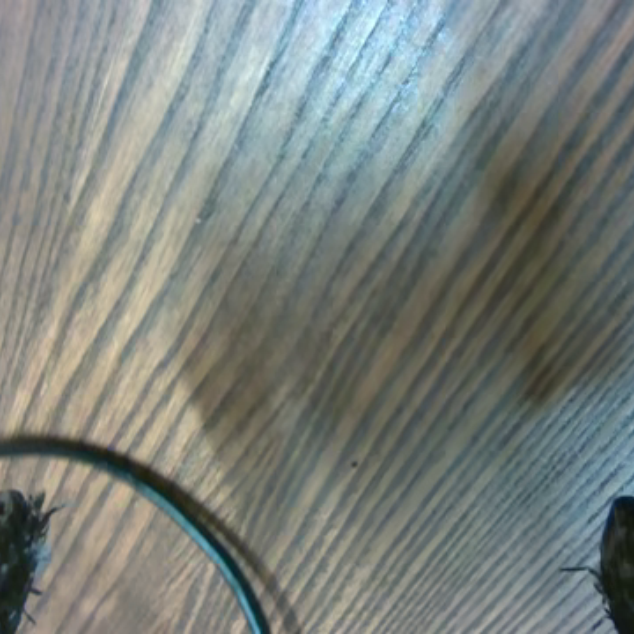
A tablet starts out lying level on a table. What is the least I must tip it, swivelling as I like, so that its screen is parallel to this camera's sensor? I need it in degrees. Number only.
25
